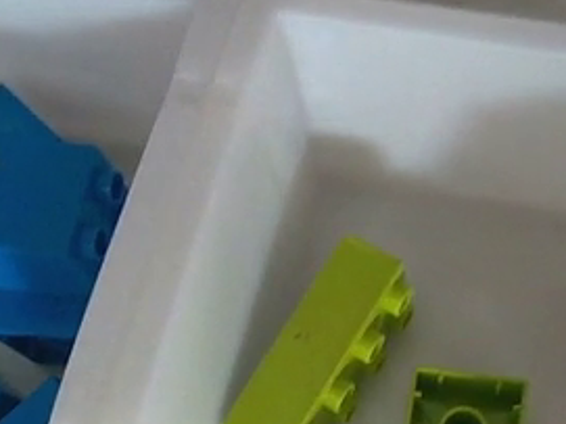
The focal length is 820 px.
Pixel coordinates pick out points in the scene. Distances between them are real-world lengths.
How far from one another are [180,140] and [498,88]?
81 mm

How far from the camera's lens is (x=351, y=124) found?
0.809 feet

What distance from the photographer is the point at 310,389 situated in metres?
0.213

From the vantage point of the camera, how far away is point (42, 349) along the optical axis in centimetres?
24.8

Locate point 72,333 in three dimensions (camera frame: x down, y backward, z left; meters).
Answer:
(0.034, -0.235, 0.058)

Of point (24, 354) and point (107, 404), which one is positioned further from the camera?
point (24, 354)

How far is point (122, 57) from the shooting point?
0.249 metres

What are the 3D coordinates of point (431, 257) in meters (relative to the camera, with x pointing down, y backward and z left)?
(0.014, -0.258, -0.047)

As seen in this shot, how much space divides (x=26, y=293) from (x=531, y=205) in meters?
0.154

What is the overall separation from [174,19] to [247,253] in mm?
63

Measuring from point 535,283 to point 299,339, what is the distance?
79 mm

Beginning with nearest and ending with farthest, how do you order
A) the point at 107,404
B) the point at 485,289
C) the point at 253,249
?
the point at 107,404
the point at 253,249
the point at 485,289

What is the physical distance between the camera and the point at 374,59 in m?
0.217

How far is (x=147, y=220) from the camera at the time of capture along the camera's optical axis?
195 mm

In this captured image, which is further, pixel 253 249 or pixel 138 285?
pixel 253 249

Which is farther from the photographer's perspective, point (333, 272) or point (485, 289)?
point (485, 289)

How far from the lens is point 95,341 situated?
18.3 cm

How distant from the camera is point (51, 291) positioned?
0.236m

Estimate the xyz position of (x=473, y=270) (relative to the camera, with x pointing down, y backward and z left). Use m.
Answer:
(0.018, -0.253, -0.059)

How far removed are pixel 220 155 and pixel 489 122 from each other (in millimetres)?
76

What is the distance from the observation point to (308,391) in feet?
0.700

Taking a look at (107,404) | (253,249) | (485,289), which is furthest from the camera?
(485,289)

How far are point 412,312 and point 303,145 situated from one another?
0.198 feet
